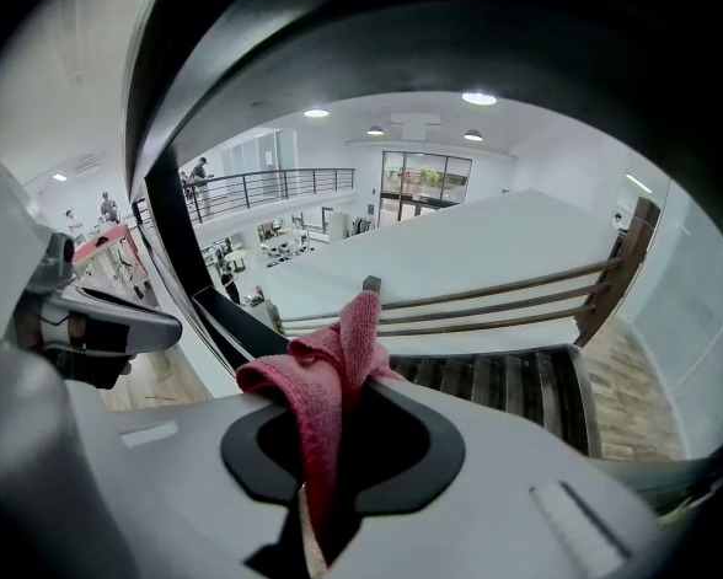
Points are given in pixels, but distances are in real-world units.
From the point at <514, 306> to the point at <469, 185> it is 5.51 m.
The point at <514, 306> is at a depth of 1.14 m.
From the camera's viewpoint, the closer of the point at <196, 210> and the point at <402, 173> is the point at <196, 210>.
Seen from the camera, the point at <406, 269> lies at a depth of 1.50 m.
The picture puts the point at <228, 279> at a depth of 4.33 m.
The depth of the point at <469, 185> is 4.89 m.
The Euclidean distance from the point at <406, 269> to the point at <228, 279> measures 4.89 m.
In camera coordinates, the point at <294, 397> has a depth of 0.06 m.
